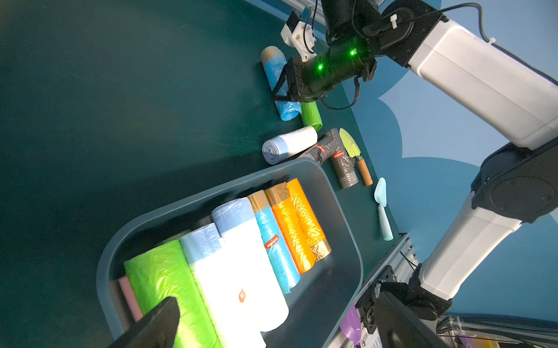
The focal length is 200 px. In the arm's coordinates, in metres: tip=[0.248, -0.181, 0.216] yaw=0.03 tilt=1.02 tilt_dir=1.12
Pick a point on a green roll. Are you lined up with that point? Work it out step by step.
Green roll: at (157, 271)
Where the gripper would land, going straight down: (196, 286)
Error right in the image ≈ -0.037 m
Error up in the image ≈ 0.013 m
Image right, in the arm's axes = (cos(yaw), sin(yaw)) = (cos(0.03), sin(0.03)) = (1.000, 0.030)
Image up, in the arm's axes = (-sin(yaw), cos(yaw)) = (-0.030, 1.000)
Move = error right × image right + error up × image up = -0.037 × (1.000, 0.030) + 0.013 × (-0.030, 1.000) = (-0.037, 0.012) m
New position = tip + move = (0.248, -0.181) + (-0.037, 0.012) = (0.211, -0.169) m
Length of the move = √((-0.037)² + 0.012²) = 0.039 m
Lined up (within 0.02 m)? 0.039 ≥ 0.02, so no
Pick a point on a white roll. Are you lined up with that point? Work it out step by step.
White roll: at (285, 145)
Where the gripper would land, going straight down: (196, 286)
Error right in the image ≈ 0.143 m
Error up in the image ≈ 0.222 m
Image right, in the arm's axes = (cos(yaw), sin(yaw)) = (cos(0.03), sin(0.03)) = (1.000, 0.030)
Image up, in the arm's axes = (-sin(yaw), cos(yaw)) = (-0.030, 1.000)
Move = error right × image right + error up × image up = 0.143 × (1.000, 0.030) + 0.222 × (-0.030, 1.000) = (0.136, 0.226) m
New position = tip + move = (0.248, -0.181) + (0.136, 0.226) = (0.384, 0.045) m
Length of the move = √(0.136² + 0.226²) = 0.264 m
Lined up (within 0.02 m)? 0.264 ≥ 0.02, so no
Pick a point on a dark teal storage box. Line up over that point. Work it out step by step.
Dark teal storage box: at (318, 300)
Where the gripper would land, going straight down: (196, 286)
Error right in the image ≈ 0.232 m
Error up in the image ≈ -0.031 m
Image right, in the arm's axes = (cos(yaw), sin(yaw)) = (cos(0.03), sin(0.03)) = (1.000, 0.030)
Image up, in the arm's axes = (-sin(yaw), cos(yaw)) = (-0.030, 1.000)
Move = error right × image right + error up × image up = 0.232 × (1.000, 0.030) + (-0.031) × (-0.030, 1.000) = (0.233, -0.024) m
New position = tip + move = (0.248, -0.181) + (0.233, -0.024) = (0.481, -0.205) m
Length of the move = √(0.233² + (-0.024)²) = 0.234 m
Lined up before the move (within 0.02 m)? 0.234 ≥ 0.02, so no
